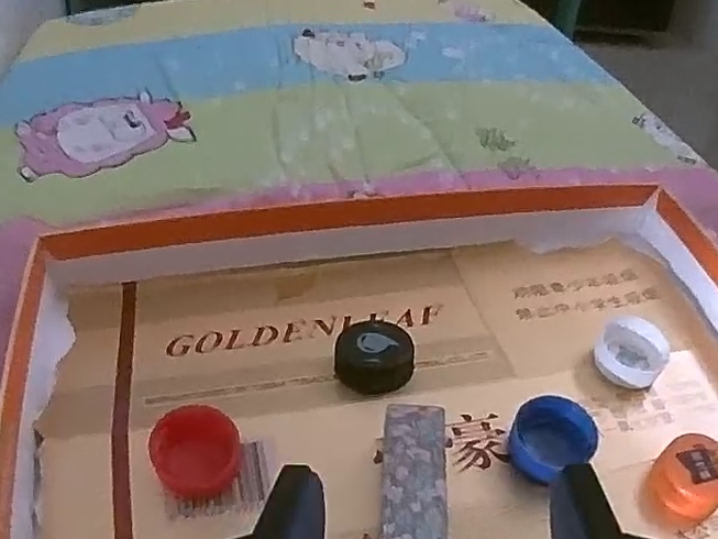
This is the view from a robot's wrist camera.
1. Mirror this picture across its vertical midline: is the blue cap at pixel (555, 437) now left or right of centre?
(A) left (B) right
(A) left
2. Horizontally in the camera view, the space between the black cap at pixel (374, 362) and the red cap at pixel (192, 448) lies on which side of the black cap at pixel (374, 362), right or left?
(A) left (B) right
(A) left
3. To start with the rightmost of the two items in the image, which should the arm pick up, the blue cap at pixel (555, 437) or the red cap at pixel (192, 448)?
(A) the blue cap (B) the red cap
(A) the blue cap
